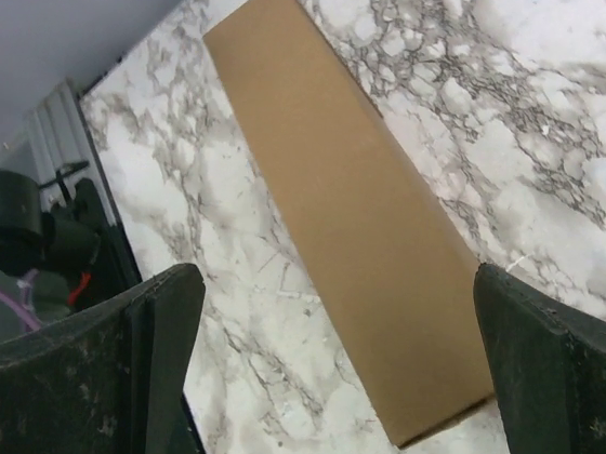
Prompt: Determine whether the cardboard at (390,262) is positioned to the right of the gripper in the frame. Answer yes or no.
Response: yes

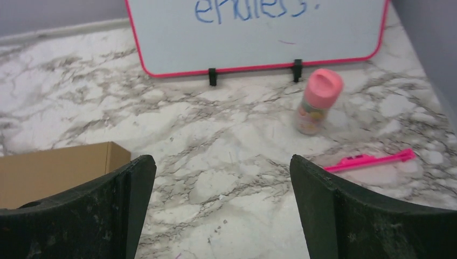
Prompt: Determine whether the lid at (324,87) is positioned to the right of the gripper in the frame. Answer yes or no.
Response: yes

